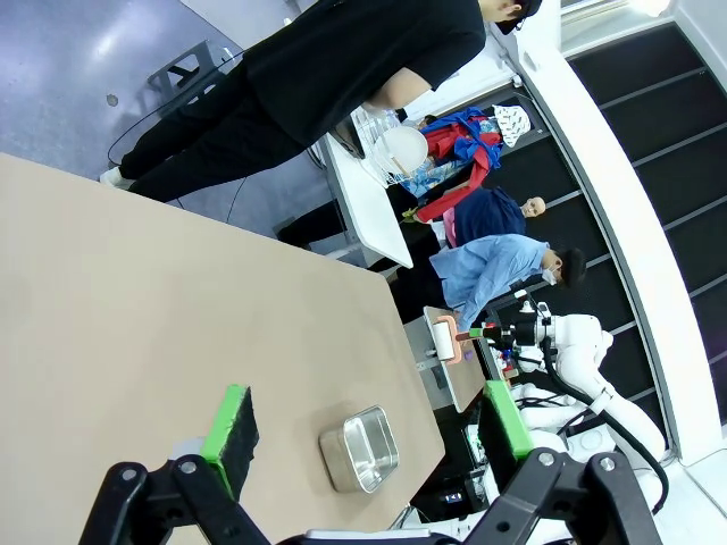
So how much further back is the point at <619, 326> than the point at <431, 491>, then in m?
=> 0.42 meters.
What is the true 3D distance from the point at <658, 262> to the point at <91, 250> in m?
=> 3.20 meters.
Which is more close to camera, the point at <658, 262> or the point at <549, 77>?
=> The point at <658, 262>.
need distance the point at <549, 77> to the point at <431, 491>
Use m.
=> 3.21 meters.
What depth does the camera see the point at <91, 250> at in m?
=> 0.38 meters.
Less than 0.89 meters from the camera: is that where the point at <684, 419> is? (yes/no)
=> No.
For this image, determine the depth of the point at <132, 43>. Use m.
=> 1.74 meters.
